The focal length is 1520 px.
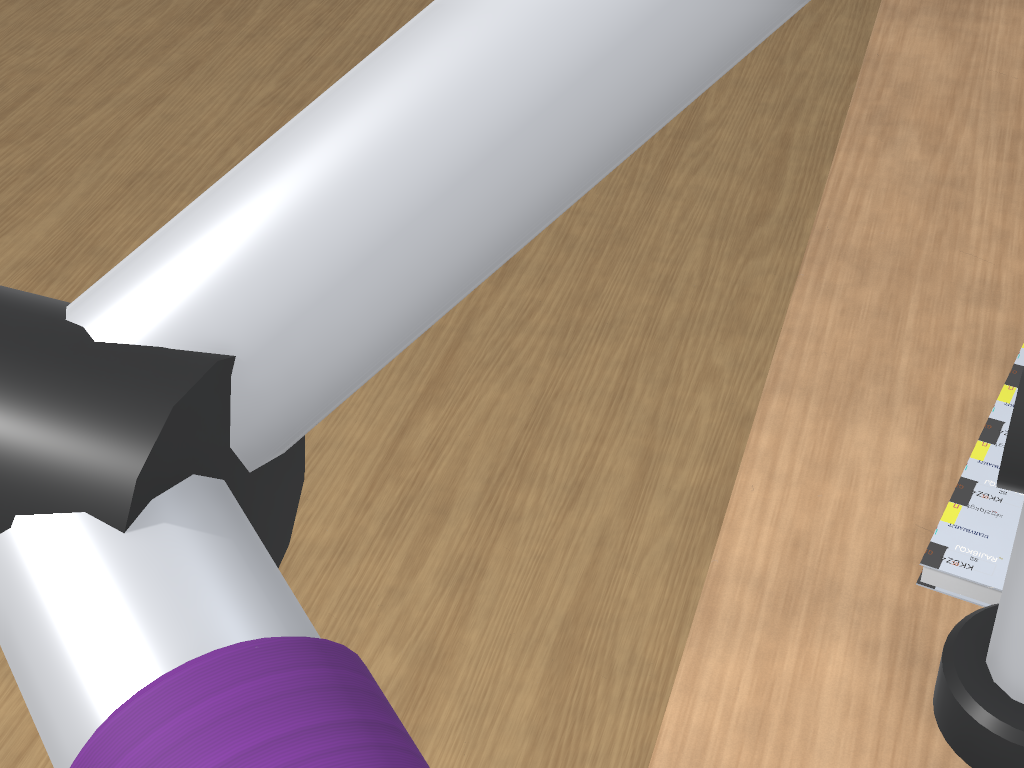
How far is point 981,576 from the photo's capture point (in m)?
0.702

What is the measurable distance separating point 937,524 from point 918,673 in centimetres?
10.0

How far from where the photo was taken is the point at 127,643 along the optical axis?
24.3cm

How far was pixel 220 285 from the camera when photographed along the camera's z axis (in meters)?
0.278

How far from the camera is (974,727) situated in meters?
0.618

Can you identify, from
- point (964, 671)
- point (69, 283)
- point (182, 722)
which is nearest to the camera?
point (182, 722)

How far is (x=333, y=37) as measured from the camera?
310.1 cm

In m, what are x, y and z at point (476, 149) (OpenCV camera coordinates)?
(-0.007, -0.044, 0.283)

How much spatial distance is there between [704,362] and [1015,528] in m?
1.476

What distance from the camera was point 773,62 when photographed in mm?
2953

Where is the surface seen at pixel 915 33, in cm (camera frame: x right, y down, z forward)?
(31.6, -27.5, 118.9)

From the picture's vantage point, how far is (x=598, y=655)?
176.2 centimetres

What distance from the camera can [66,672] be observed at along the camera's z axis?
24.6cm

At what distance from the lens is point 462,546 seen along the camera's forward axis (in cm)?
191.2

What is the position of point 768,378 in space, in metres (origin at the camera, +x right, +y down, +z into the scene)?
(0.144, -0.003, 0.849)

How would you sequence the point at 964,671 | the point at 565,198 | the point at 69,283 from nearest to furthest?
the point at 565,198 → the point at 964,671 → the point at 69,283

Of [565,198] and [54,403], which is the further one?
[565,198]

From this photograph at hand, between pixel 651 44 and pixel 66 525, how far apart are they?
13.9 cm

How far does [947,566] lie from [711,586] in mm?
110

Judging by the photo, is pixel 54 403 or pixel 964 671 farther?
pixel 964 671

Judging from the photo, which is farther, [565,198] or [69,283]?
[69,283]

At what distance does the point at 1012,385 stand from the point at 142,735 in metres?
0.671

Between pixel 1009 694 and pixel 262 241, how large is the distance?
0.448 metres
